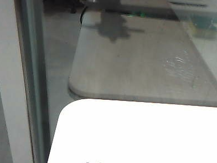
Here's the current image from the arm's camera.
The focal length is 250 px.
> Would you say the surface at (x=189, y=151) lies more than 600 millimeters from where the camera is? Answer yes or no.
No
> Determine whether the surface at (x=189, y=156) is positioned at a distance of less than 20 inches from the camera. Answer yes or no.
Yes
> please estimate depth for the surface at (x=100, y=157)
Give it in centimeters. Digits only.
34.8
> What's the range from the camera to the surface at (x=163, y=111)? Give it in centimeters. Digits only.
43.7
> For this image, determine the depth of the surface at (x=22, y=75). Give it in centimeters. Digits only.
35.8
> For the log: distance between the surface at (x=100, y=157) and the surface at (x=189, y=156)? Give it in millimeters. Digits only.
126
